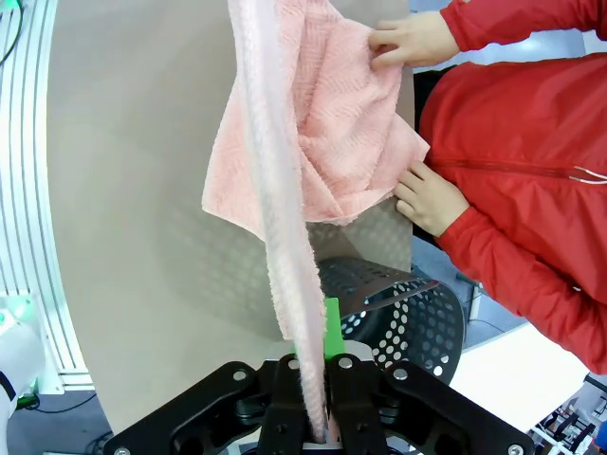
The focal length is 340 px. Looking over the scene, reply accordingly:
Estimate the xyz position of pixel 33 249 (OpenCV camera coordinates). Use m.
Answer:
(-0.531, 0.030, 0.523)

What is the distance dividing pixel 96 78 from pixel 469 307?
2.117 meters

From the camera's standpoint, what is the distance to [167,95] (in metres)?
0.432

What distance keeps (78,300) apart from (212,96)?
371 millimetres

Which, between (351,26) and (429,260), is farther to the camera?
(429,260)

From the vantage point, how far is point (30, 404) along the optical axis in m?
0.547

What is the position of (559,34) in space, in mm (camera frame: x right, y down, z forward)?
(2022, -1592, 1844)

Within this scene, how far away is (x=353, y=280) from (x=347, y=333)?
0.749ft

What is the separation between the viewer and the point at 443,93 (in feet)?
1.762

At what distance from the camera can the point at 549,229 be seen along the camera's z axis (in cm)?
37.3

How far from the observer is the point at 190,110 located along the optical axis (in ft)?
1.469

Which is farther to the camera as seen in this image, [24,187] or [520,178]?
[24,187]

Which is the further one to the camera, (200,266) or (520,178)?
(200,266)

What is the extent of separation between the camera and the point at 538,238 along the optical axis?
1.298ft

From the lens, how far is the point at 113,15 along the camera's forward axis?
375 mm

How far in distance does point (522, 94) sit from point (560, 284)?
27.5 cm

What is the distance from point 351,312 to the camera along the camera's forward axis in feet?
1.162

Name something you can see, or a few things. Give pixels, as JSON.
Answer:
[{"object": "towel", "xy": [285, 189]}]
